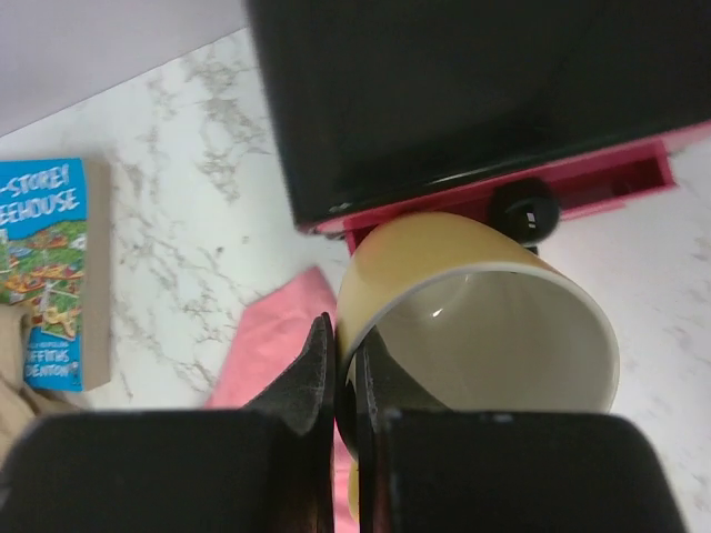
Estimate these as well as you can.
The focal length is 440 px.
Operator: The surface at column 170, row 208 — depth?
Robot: 37.8 cm
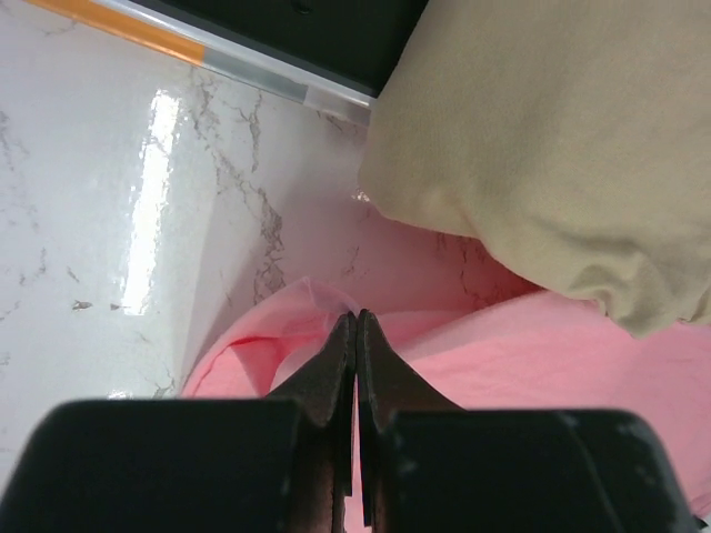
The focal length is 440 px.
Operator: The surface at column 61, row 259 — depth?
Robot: 20.3 cm
